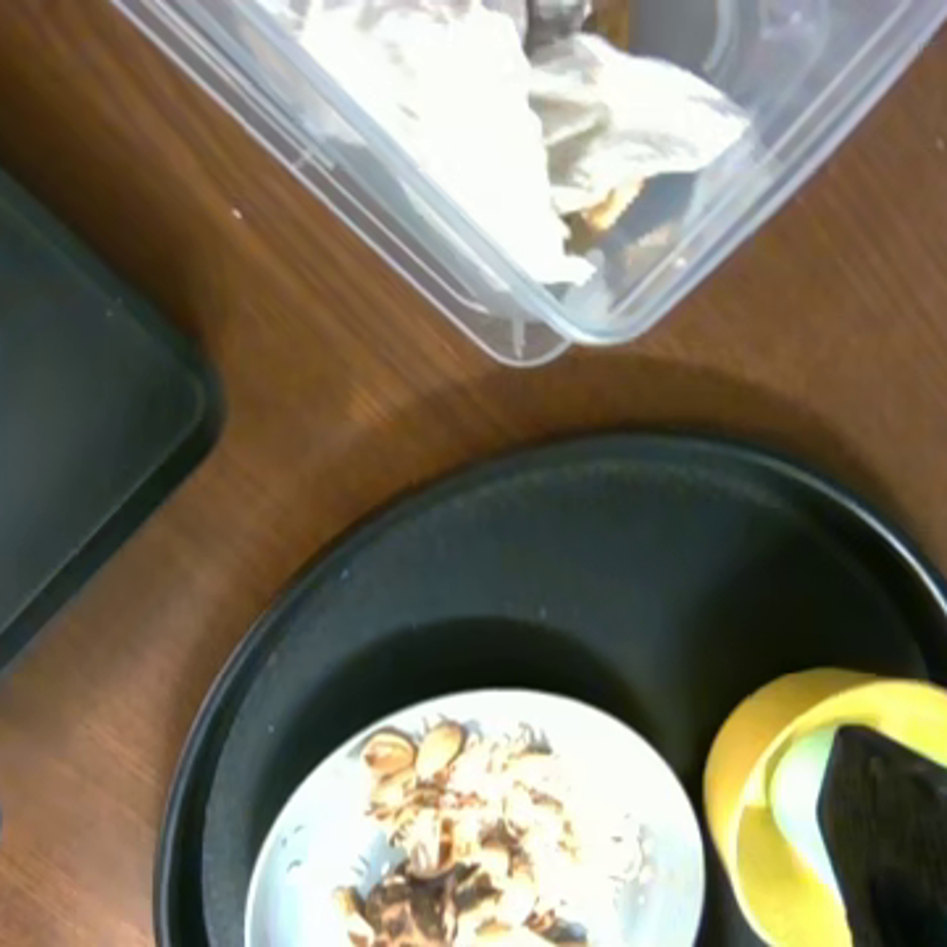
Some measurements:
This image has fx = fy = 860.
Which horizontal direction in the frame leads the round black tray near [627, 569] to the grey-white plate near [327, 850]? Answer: left
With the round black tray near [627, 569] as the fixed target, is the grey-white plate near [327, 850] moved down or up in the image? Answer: up
